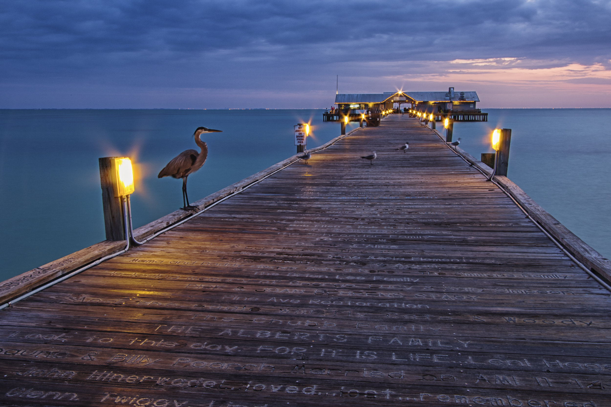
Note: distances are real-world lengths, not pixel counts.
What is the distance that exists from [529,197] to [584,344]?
4.45 meters

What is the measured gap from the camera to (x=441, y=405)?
2.11 m

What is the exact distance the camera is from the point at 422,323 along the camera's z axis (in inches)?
114

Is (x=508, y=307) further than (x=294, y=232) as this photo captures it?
No

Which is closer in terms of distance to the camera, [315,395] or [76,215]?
[315,395]

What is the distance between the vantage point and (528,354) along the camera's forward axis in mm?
2514

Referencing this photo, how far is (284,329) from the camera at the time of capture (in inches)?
111

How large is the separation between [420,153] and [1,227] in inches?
625

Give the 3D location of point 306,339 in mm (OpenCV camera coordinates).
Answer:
(6, 924, 2695)

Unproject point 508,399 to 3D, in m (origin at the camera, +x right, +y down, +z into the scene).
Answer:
(1.09, 1.06, 2.14)

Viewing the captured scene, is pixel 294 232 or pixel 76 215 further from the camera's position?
pixel 76 215

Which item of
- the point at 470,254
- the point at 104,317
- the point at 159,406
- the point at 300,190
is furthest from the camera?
the point at 300,190

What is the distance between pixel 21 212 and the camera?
675 inches

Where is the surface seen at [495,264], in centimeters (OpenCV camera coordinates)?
(192, 62, 400)

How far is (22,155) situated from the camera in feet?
113

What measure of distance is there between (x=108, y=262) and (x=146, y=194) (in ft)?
60.0

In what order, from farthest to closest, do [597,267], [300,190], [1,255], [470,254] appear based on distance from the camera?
[1,255] → [300,190] → [470,254] → [597,267]

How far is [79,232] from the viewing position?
15016 millimetres

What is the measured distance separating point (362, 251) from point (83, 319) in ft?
9.05

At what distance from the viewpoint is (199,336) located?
2738 millimetres

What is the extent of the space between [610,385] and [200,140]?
580 cm

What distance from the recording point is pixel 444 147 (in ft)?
52.5

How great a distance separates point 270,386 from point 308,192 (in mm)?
5622
